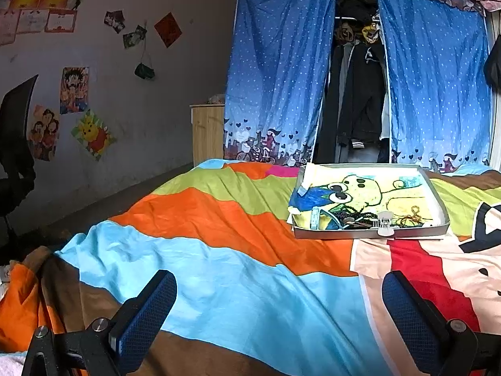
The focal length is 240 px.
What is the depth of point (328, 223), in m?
0.528
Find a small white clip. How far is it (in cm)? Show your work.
Location: (385, 216)
Endpoints: (385, 210), (385, 237)
Span in pixels = 237 − 210 = 27 px
Real span ≈ 5.1 cm
Distance from the camera = focal length × real span ÷ span in pixels = 240 × 5.1 ÷ 27 = 45.3 cm
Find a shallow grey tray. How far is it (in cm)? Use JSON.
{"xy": [435, 231], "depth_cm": 44.2}
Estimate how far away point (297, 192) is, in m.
0.591
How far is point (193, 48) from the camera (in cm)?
233.5
